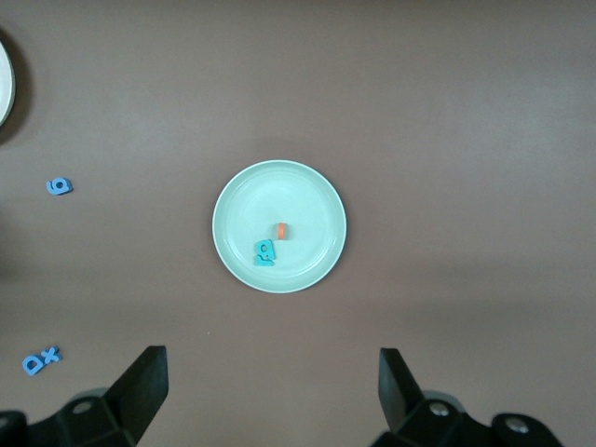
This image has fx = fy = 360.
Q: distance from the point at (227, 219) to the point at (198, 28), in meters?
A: 0.284 m
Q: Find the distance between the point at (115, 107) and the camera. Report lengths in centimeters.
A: 54.3 cm
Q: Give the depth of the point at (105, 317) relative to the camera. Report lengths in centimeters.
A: 58.5 cm
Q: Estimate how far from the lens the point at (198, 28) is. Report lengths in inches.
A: 20.7 in
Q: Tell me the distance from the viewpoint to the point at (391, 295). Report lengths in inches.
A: 22.4 in
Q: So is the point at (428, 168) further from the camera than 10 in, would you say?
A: Yep
